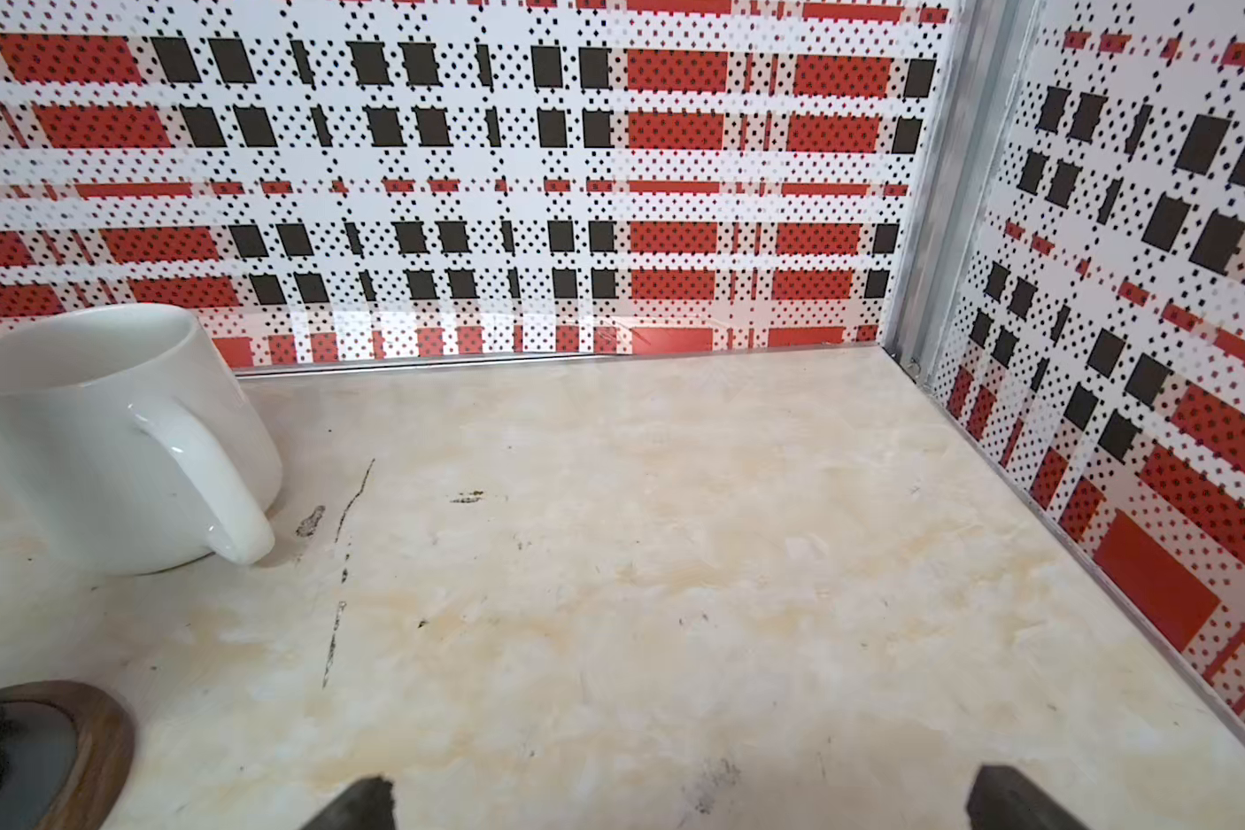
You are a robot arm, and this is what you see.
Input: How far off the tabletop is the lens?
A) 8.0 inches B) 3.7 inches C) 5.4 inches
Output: A
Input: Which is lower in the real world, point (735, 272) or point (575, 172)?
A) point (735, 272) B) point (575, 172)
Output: A
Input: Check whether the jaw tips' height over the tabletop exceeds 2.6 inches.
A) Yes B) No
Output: A
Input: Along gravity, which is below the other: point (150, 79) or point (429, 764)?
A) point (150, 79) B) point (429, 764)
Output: B
